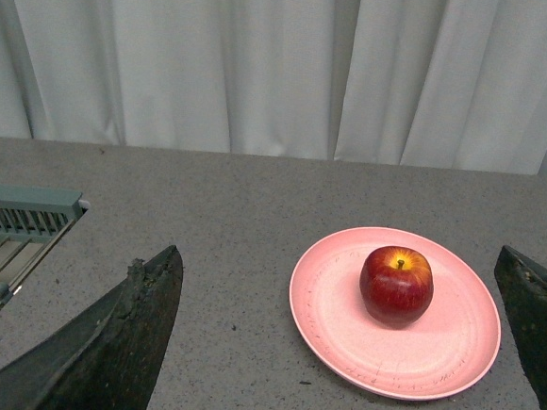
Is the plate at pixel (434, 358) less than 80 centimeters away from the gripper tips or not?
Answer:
yep
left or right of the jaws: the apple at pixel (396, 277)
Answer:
Right, as far as I can tell.
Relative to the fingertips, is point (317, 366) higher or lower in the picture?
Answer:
In the picture, point (317, 366) appears lower than the fingertips.
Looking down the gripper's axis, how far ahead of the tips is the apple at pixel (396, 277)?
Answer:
About 20.3 centimeters along the axis.
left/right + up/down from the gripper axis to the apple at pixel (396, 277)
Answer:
The sideways and vertical offset from the gripper's axis to the apple at pixel (396, 277) is 8.7 centimeters right and 19.8 centimeters down.
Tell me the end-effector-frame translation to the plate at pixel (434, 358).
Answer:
You'd move 12.6 centimeters right, 27.2 centimeters down and 16.4 centimeters forward.
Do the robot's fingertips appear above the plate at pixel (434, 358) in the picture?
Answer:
Yep.
